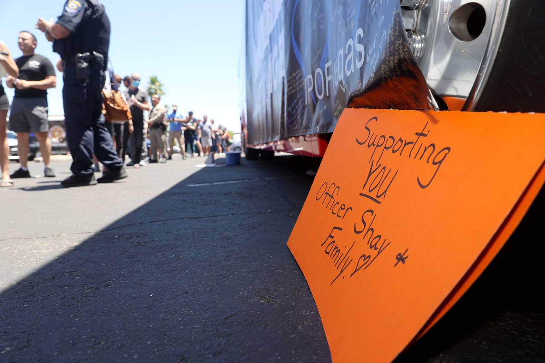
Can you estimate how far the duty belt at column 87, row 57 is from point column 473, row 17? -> 3.52 meters
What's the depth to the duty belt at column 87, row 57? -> 4.23 meters
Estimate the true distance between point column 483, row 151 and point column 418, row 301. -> 0.57 meters
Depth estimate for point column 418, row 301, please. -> 1.58 meters
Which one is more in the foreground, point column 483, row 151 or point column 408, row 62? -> Point column 483, row 151
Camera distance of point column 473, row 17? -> 1.81 meters
